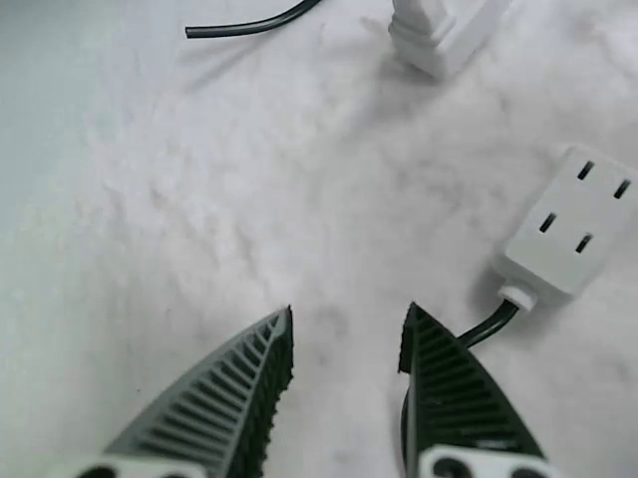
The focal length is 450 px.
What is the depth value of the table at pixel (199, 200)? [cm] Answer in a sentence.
In this image, the depth of the table at pixel (199, 200) is roughly 20 centimeters.
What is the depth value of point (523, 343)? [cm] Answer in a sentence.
In this image, the depth of point (523, 343) is roughly 15 centimeters.
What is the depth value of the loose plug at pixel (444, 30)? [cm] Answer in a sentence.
In this image, the depth of the loose plug at pixel (444, 30) is roughly 16 centimeters.
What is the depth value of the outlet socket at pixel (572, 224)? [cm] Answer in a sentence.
In this image, the depth of the outlet socket at pixel (572, 224) is roughly 14 centimeters.
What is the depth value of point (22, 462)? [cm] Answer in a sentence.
In this image, the depth of point (22, 462) is roughly 18 centimeters.
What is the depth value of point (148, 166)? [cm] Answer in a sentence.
In this image, the depth of point (148, 166) is roughly 21 centimeters.
